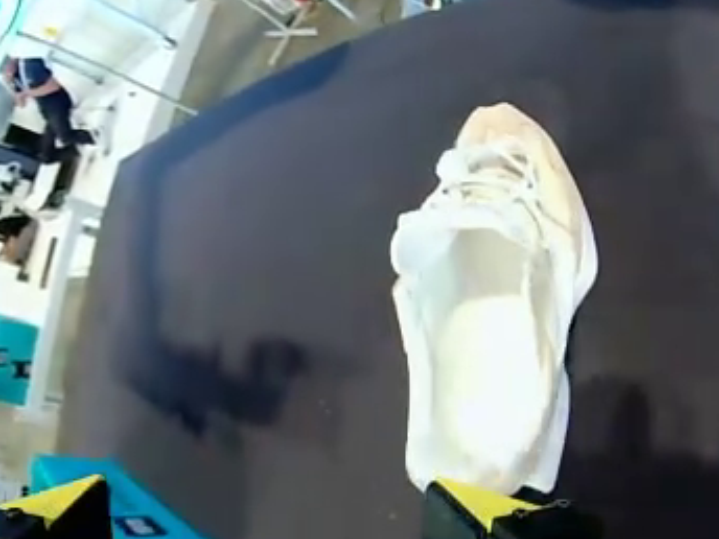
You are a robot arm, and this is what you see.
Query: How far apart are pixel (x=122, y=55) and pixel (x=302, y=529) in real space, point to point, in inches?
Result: Just about 153.4 in.
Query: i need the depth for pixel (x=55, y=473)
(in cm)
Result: Estimated at 45.9 cm.
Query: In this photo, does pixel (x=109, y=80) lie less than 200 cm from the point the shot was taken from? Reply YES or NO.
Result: NO
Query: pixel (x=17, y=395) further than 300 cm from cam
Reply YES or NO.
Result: NO
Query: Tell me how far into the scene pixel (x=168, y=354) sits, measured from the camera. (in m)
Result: Maybe 0.570 m.
